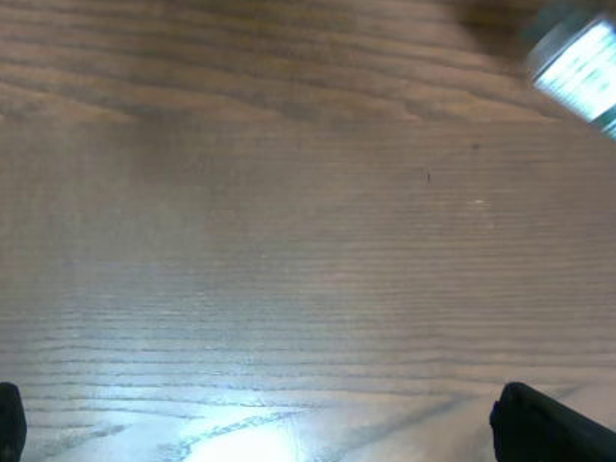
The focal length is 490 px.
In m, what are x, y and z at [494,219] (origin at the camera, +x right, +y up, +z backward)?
(0.121, 0.007, -0.333)

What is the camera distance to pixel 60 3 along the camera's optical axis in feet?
0.877

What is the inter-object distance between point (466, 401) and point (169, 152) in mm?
250

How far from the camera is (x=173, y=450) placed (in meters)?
0.286

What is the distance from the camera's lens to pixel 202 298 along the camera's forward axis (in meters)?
0.288

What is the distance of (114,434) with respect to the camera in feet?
0.909

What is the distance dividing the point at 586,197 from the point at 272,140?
21.9 centimetres

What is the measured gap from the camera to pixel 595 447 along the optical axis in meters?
0.072

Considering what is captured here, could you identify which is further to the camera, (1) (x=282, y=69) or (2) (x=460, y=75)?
(2) (x=460, y=75)

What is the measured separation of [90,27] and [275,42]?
0.359 feet

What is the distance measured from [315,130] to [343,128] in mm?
18

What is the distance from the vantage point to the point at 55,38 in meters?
0.267

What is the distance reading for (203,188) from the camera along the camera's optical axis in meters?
0.288

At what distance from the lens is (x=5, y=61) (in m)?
0.260

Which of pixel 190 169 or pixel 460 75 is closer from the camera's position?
pixel 190 169

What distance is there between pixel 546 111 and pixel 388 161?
0.116 m

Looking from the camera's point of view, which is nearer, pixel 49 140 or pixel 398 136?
pixel 49 140

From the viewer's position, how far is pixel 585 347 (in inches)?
13.78

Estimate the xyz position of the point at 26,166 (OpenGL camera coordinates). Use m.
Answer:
(-0.163, 0.038, -0.264)

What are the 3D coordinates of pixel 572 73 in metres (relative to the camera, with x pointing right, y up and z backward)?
(0.123, 0.074, -0.243)

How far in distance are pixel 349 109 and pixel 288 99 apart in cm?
3.9
